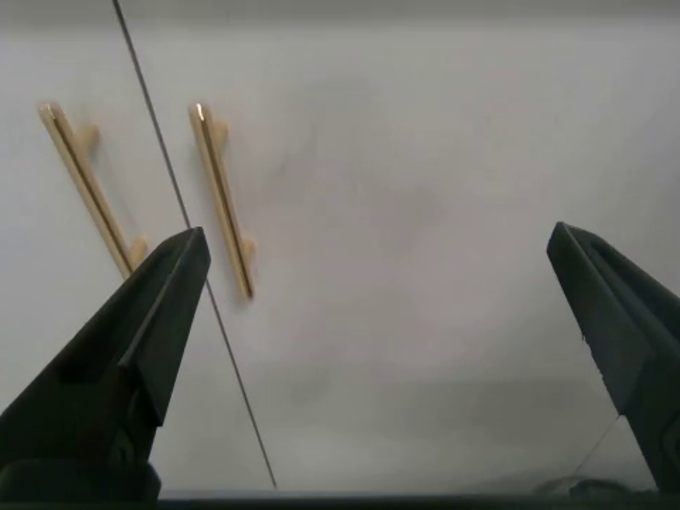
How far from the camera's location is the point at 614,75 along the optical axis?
0.23m

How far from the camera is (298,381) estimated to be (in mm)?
443

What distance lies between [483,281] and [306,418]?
0.27 metres

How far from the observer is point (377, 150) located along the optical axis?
0.26 m

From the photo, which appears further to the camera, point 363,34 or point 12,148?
point 12,148

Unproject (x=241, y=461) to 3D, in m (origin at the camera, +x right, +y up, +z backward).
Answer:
(-0.126, -0.265, -0.589)

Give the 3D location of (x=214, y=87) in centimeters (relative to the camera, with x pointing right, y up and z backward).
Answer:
(-6.3, 8.5, -23.3)

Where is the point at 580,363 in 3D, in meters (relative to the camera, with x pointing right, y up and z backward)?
(0.221, -0.099, -0.414)

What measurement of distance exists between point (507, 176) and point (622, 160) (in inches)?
2.56

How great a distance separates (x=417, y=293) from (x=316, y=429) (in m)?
0.26

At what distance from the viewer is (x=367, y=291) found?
1.133 ft

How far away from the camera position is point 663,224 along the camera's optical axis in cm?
29.5

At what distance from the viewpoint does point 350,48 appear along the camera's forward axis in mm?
219

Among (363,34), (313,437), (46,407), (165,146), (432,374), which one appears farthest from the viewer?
(313,437)

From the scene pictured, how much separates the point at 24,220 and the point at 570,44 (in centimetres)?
33.5

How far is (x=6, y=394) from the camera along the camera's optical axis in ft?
1.53

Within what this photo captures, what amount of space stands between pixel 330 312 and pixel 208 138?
172 mm

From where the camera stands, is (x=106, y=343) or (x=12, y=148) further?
(x=12, y=148)

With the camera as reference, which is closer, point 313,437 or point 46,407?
point 46,407

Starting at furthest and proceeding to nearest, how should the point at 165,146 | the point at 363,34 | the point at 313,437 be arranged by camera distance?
the point at 313,437 > the point at 165,146 > the point at 363,34

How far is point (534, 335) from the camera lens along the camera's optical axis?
1.256 ft

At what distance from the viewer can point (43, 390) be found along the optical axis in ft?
0.25

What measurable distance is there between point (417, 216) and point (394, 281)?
6.3 cm
